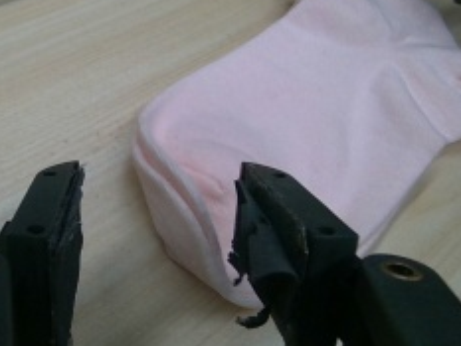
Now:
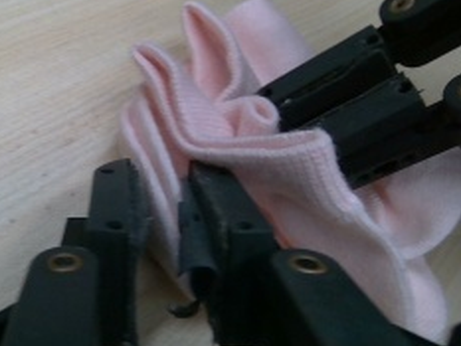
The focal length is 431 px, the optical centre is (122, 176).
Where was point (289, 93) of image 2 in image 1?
moved
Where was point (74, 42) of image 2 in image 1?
[102, 59]
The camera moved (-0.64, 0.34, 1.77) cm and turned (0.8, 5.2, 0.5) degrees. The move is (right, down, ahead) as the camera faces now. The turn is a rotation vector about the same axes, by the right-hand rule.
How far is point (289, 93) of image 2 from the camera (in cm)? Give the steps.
In image 1: it moved, so can't triangulate
Estimated depth ≈ 10.3 cm
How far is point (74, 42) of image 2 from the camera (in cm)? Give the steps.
In image 1: (102, 59)
Lens distortion: small
Corrected for the turn = (102, 59) rotated by (-0.8, -5.2, -0.5) degrees = (62, 65)
Shift in y = 65 - 42 = 23 px
Pixels from centre = 65 - 176 = -111 px
Depth = (focal length · move down - pixels from centre · move ahead) / shift = (431 · 0.34 - (-111) · 1.77) / 23 = (146.54 - (-196.47)) / 23 = 343.01 / 23 = 14.9 cm
